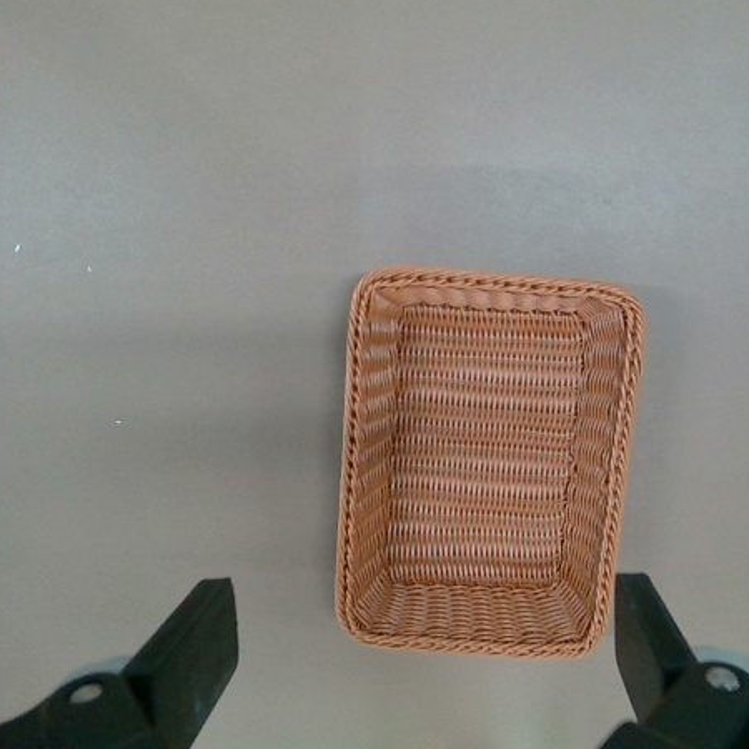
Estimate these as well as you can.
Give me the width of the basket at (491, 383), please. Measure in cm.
About 24.1 centimetres across.
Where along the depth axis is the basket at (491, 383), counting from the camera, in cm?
That's 59.8 centimetres.
